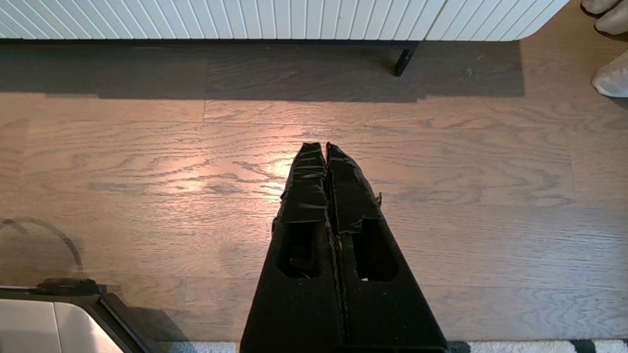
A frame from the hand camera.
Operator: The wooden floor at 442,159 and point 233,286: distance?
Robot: approx. 400 millimeters
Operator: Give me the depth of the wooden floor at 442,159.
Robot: approx. 661 millimeters
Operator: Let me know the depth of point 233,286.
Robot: approx. 603 millimeters
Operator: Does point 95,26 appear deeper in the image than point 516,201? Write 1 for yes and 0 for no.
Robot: 0
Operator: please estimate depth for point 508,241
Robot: approx. 636 millimeters
